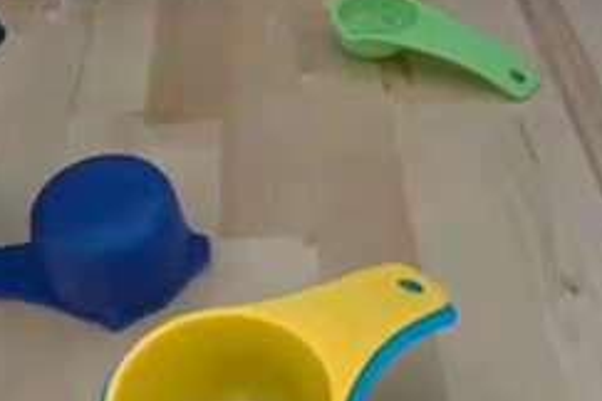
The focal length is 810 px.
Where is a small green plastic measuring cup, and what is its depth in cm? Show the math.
Pixel: (385, 23)
Edges: (328, 10), (534, 65)
Apparent size = √((534 − 328)² + (65 − 10)²) = 213 px
Real size ≈ 12.5 cm
Depth = focal length × real size ÷ apparent size = 810 × 12.5 ÷ 213 = 47.5 cm
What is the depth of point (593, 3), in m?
0.503
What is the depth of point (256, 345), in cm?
30.1
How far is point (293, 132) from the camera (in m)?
0.454
